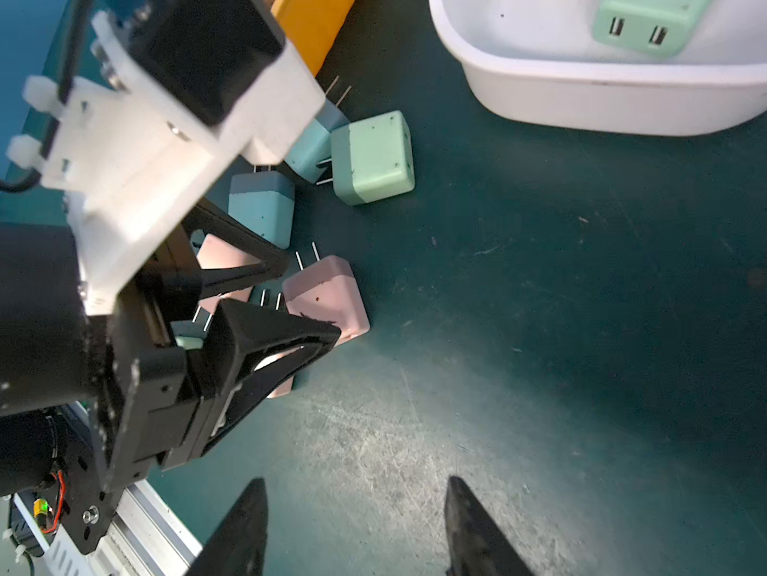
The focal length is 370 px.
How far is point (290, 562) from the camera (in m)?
0.23
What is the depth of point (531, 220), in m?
0.20
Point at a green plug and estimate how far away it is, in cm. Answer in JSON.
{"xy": [646, 20], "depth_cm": 16.6}
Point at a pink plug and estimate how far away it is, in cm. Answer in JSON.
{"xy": [324, 296], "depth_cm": 21.8}
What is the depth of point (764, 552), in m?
0.15
